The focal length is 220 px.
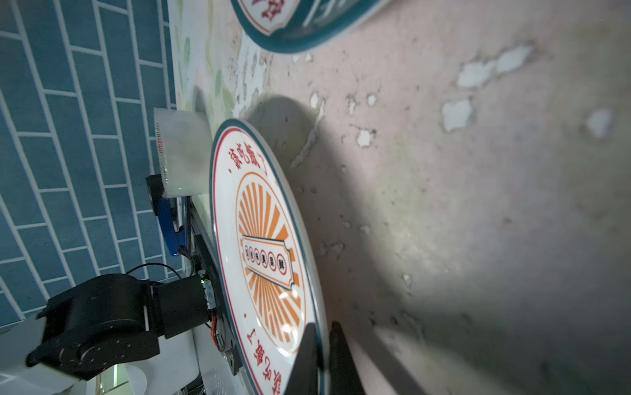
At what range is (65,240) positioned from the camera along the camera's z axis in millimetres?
435

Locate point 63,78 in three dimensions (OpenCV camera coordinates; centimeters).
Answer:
(-40.3, -18.9, 34.9)

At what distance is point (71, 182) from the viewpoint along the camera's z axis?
15.93 inches

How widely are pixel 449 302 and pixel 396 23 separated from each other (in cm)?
7.8

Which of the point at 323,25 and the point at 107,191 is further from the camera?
the point at 107,191

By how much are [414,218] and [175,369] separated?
80.8 cm

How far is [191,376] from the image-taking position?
0.655m

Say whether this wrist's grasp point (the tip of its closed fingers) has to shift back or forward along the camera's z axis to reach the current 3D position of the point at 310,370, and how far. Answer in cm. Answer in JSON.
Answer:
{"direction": "back", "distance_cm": 2.7}

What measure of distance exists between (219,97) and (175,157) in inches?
3.08

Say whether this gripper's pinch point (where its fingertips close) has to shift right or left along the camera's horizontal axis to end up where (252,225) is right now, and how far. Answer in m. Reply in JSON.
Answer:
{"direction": "left", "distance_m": 0.049}

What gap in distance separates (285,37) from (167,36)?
47.0 cm

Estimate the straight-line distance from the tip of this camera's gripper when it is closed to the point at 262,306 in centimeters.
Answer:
8.6

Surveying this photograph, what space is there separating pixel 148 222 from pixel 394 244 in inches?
23.99

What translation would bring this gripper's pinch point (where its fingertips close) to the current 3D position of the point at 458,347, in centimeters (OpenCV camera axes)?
(4.1, -1.3, -3.1)

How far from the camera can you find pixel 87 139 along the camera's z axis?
0.393 m

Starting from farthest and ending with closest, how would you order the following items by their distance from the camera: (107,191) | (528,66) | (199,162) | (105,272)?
(105,272), (107,191), (199,162), (528,66)

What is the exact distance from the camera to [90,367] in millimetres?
203

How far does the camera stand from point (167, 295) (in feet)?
0.891

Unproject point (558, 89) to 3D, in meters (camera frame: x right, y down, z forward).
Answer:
(0.046, -0.021, 0.043)

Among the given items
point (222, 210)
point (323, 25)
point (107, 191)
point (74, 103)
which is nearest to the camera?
point (323, 25)

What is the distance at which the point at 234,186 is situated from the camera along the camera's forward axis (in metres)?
0.168

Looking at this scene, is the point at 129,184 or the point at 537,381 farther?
the point at 129,184

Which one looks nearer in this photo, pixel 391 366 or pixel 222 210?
pixel 391 366

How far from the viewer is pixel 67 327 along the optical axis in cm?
20.9

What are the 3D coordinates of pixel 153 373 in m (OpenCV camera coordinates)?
(-0.433, 0.401, 0.571)

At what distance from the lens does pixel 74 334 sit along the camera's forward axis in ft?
0.662
